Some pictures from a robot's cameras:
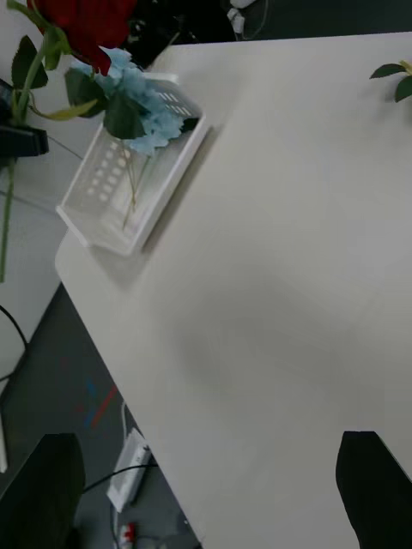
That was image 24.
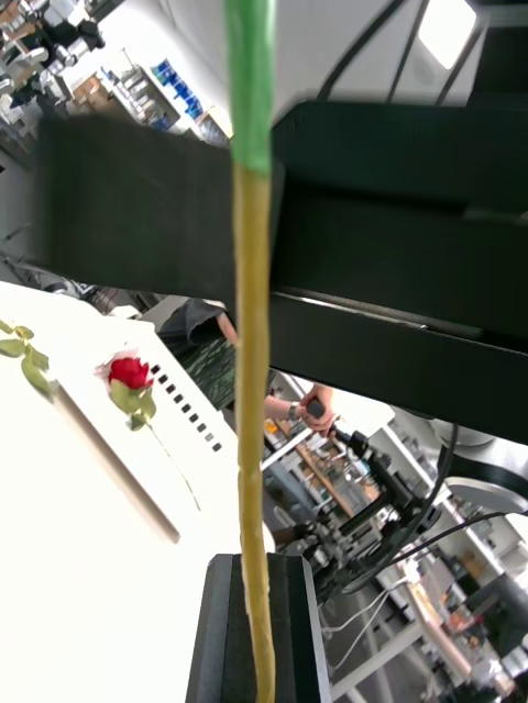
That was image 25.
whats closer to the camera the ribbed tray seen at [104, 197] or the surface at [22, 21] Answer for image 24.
It's the ribbed tray seen at [104, 197].
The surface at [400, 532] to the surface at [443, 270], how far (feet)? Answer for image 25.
I'd say 3.7 feet.
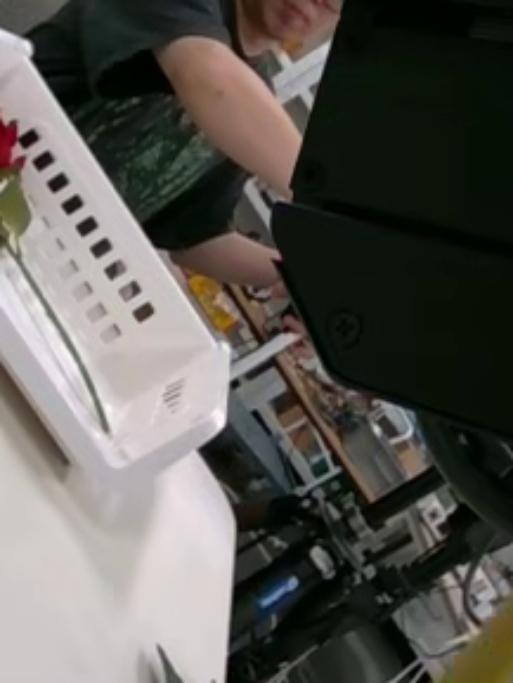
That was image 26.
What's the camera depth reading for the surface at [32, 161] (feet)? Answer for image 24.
Depth: 6.7 feet.
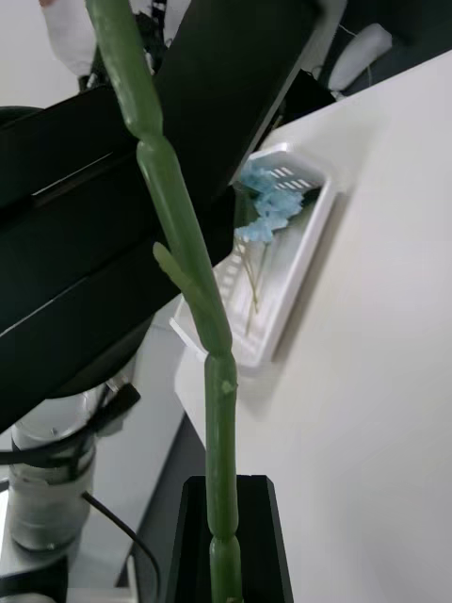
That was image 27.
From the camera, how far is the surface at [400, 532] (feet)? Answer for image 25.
The camera is 3.5 feet from the surface at [400, 532].
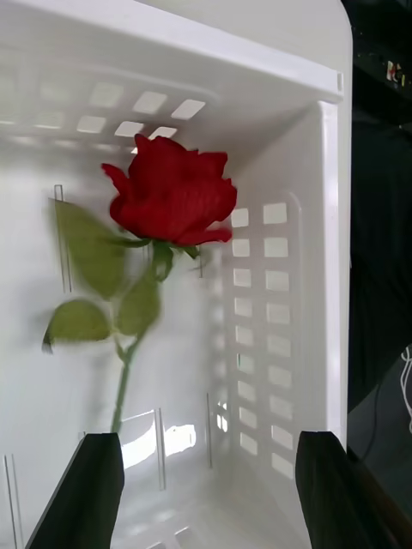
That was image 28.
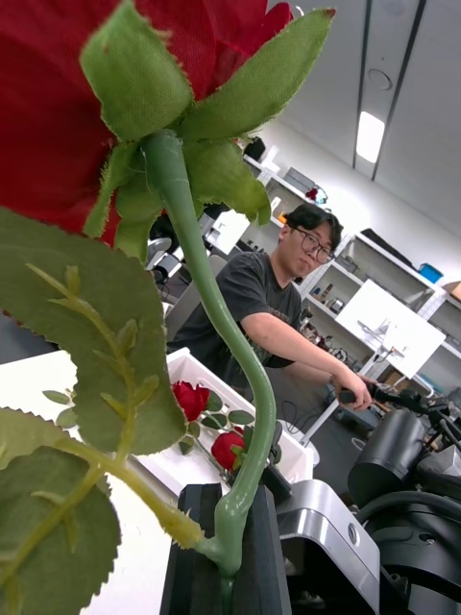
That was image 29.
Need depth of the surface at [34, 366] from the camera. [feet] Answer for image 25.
2.0 feet, roughly.
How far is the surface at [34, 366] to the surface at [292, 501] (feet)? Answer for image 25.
About 14.2 feet apart.
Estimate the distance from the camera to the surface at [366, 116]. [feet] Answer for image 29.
Close to 13.0 feet.
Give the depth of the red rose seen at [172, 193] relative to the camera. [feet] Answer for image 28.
Maybe 0.7 feet.
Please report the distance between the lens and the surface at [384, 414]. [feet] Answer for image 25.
Roughly 10.3 feet from the viewpoint.
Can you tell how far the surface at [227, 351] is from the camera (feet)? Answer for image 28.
I'd estimate 1.0 feet.
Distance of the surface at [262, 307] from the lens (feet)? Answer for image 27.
About 2.3 feet.
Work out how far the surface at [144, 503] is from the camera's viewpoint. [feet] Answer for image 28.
0.9 feet from the camera.
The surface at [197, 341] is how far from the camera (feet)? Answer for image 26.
3.0 feet.
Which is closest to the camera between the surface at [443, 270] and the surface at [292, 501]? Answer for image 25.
The surface at [443, 270] is nearer.
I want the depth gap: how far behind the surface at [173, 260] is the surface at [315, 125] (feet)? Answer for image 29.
10.0 feet behind.
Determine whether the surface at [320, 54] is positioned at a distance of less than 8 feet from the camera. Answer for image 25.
nope
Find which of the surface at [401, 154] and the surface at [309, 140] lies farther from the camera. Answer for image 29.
The surface at [309, 140] is the farther one.
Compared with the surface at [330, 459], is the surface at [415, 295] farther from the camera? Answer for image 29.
yep
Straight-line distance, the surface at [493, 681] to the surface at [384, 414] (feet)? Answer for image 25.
Just about 5.5 feet.
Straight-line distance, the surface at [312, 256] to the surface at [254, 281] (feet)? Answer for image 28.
Close to 0.2 feet.
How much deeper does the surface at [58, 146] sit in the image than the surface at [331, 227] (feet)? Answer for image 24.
The surface at [58, 146] is 5.4 feet farther back.
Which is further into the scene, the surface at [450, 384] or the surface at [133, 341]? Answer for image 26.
The surface at [133, 341] is further away.
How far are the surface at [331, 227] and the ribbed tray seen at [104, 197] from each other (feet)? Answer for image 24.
Best guess: 2.0 feet.
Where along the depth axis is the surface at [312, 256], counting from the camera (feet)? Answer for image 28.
About 0.7 feet.
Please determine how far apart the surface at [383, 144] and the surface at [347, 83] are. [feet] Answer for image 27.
Around 6.1 feet, point to point.
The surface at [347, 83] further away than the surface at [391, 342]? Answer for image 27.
yep
